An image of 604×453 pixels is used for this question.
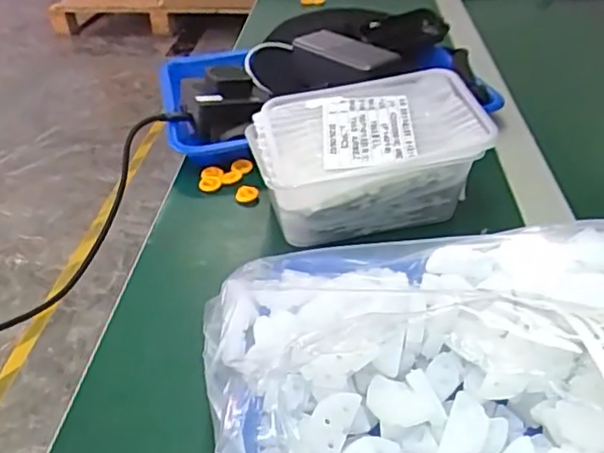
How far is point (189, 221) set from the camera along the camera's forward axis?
0.52 meters

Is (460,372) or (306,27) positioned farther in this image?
(306,27)

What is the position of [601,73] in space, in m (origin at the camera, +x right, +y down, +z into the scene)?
(0.566, -0.289, 1.183)

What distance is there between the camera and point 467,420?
0.31 metres

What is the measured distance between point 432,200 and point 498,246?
0.11 meters

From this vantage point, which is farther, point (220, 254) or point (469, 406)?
point (220, 254)

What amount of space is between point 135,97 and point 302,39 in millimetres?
1966

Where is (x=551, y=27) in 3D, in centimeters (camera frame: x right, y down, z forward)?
(43.7, -34.8, 109.3)

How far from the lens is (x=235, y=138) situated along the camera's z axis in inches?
22.47

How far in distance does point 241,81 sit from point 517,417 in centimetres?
41.1

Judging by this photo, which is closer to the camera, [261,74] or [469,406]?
[469,406]

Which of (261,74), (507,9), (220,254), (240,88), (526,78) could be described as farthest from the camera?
(526,78)

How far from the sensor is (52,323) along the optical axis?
1.39 metres

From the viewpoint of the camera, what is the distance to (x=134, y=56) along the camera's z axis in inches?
99.12

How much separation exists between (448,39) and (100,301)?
106.8cm

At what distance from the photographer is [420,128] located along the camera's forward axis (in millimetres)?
492

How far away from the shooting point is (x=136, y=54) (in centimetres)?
253.5

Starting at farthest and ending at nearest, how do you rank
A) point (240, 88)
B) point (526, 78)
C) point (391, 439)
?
point (526, 78), point (240, 88), point (391, 439)

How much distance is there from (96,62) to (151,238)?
7.759ft

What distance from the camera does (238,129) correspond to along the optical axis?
0.58 meters

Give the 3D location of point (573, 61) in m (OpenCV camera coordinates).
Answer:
(0.505, -0.308, 1.164)

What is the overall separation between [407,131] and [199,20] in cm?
245.8

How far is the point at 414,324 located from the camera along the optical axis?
1.164 feet
